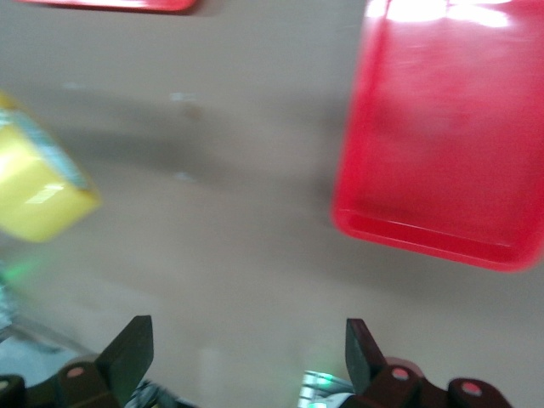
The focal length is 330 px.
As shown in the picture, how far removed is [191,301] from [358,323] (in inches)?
23.45

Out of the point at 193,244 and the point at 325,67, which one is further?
the point at 193,244

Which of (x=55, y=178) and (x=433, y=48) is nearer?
(x=55, y=178)

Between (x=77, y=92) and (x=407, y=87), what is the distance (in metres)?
0.52

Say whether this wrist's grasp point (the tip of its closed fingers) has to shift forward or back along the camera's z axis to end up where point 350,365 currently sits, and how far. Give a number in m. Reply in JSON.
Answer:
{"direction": "back", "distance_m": 0.024}

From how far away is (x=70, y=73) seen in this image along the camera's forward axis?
0.54 meters

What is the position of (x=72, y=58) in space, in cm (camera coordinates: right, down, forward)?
(-32.8, -23.9, 53.0)

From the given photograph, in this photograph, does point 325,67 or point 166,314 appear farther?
point 166,314

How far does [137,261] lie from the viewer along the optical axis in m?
0.68

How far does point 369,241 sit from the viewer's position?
1.648 feet

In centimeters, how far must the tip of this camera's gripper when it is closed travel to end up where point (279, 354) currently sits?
55.6

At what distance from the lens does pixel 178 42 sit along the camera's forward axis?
1.530 feet

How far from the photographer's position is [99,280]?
0.75 metres

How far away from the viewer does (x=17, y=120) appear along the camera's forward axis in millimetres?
305

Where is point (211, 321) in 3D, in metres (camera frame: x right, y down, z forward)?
(-0.131, 0.243, 0.686)

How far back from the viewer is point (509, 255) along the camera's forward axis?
1.395 ft

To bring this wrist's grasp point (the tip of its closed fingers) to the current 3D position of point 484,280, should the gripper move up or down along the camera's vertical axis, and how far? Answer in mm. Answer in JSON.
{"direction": "down", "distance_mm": 50}

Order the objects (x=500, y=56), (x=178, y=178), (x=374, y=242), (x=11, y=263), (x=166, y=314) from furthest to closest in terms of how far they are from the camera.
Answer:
(x=11, y=263) → (x=166, y=314) → (x=178, y=178) → (x=374, y=242) → (x=500, y=56)

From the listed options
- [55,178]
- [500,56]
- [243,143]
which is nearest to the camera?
[55,178]

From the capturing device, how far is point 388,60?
1.290ft

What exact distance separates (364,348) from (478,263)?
1.287 feet

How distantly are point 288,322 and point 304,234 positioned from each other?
0.647 feet

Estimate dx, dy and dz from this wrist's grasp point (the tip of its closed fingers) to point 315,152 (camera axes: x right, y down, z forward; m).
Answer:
(0.070, -0.135, 0.307)

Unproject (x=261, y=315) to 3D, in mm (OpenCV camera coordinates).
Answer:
(-25, 213, 635)

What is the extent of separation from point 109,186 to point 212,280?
265 millimetres

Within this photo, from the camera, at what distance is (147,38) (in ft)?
1.57

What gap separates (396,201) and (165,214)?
0.40m
